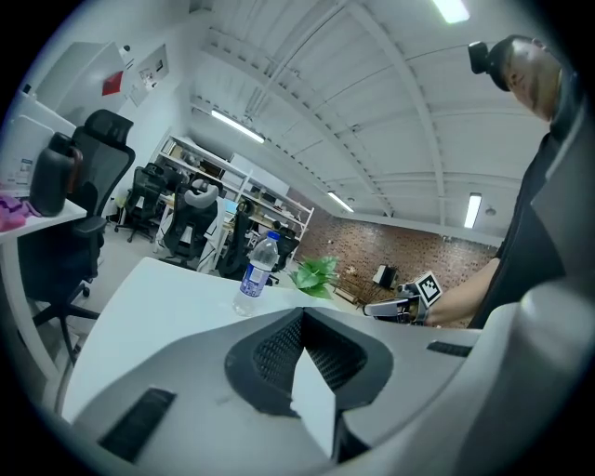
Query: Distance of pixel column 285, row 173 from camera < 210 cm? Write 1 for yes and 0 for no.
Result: 0
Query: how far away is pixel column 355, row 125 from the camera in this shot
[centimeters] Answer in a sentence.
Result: The distance between the lens and pixel column 355, row 125 is 174 cm.
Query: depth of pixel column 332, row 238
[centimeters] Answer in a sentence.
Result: Measured from the camera, pixel column 332, row 238 is 508 cm away.
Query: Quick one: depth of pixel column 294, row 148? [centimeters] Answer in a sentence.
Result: Seen from the camera, pixel column 294, row 148 lies at a depth of 301 cm.
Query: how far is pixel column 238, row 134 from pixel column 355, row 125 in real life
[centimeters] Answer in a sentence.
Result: The direct distance between pixel column 355, row 125 and pixel column 238, row 134 works out to 284 cm.
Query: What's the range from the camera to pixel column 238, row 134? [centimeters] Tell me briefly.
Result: Pixel column 238, row 134 is at a depth of 294 cm.
